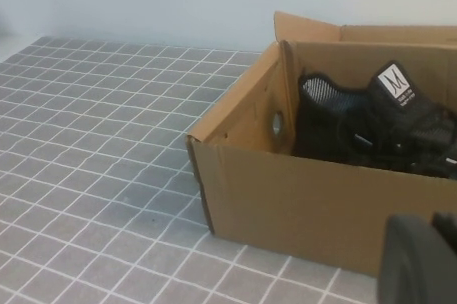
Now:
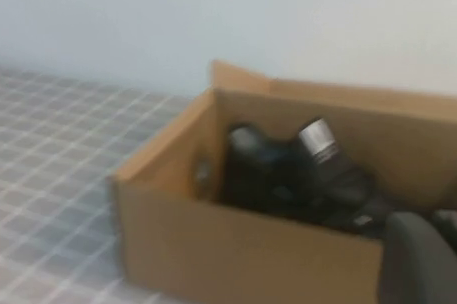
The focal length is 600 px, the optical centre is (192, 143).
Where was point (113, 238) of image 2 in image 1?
[195, 196]
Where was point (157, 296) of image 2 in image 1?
[245, 247]
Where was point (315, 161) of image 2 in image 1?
[394, 106]
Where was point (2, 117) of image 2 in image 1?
[75, 88]
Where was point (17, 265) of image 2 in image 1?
[110, 226]
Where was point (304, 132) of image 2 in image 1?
[379, 78]
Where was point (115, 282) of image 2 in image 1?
[203, 236]
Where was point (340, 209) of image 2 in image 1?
[422, 152]
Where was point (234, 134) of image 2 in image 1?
[305, 86]
